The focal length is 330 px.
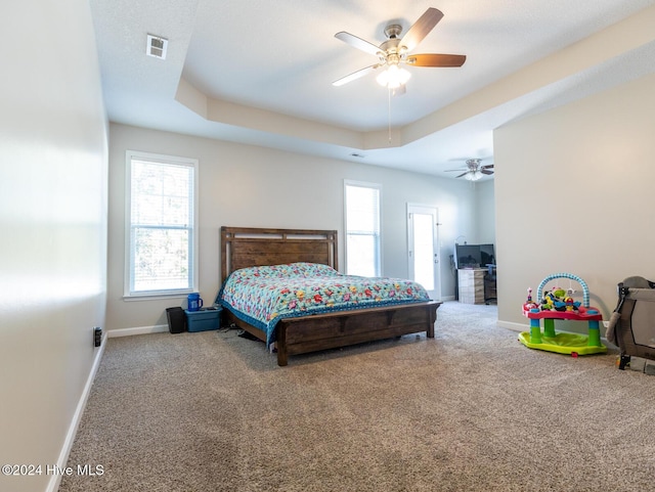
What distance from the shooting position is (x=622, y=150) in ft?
11.2

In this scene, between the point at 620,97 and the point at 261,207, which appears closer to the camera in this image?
the point at 620,97

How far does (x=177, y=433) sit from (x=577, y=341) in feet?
12.6

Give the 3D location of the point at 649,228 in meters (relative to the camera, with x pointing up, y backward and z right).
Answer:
(0.17, -3.23, 3.13)

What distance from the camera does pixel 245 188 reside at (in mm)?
5125

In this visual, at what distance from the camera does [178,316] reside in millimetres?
4297

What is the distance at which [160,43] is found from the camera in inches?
109

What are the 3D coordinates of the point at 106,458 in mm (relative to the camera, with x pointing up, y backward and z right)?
(-1064, -1658, -1103)

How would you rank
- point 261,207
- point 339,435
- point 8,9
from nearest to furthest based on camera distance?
point 8,9
point 339,435
point 261,207

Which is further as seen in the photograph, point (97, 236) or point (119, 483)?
point (97, 236)

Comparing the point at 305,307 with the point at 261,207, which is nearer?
the point at 305,307

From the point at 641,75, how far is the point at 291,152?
434cm

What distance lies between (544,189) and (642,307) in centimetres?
181

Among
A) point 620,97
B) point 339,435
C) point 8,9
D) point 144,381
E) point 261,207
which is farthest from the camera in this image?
point 261,207

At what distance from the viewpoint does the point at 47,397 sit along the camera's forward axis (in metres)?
1.33

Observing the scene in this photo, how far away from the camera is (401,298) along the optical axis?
3.80 meters

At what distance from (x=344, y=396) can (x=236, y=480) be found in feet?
3.28

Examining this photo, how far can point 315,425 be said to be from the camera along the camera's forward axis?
195 centimetres

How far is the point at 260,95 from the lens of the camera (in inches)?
166

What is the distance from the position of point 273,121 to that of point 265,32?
68.8 inches

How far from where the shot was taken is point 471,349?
346 cm

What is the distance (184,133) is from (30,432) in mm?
4330

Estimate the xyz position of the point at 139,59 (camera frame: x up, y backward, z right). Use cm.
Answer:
(167, -297, -168)
